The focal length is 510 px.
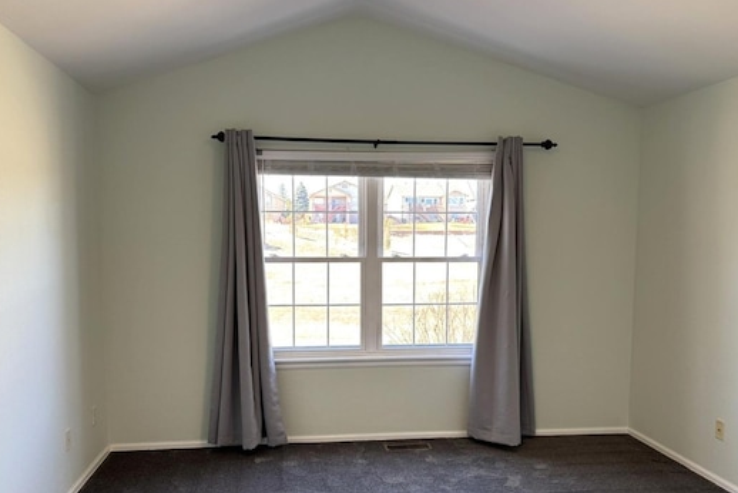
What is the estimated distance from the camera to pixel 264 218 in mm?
3453

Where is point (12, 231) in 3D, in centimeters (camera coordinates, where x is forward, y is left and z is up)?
(212, 150, 6)

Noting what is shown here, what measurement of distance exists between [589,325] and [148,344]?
3026 millimetres

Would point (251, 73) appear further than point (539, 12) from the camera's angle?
Yes

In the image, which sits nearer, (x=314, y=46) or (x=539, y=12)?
(x=539, y=12)

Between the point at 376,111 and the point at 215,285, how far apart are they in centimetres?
157

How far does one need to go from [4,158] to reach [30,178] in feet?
0.79

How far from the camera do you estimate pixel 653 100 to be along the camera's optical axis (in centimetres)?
347

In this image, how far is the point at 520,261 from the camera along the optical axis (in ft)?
11.4

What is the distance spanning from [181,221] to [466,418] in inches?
92.8

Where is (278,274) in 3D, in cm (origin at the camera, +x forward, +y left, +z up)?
(349, 62, -19)

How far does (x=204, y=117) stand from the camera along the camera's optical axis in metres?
3.30

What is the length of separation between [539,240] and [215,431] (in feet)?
8.28

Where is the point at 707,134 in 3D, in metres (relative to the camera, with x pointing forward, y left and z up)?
(3.09, -1.98, 0.65)

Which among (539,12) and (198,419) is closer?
(539,12)

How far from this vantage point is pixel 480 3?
9.26 ft

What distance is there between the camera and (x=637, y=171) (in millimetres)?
3670

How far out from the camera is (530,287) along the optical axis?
360 centimetres

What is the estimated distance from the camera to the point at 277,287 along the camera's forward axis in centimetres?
349

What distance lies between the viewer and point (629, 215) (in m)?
3.67

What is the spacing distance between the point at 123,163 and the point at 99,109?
0.36 metres
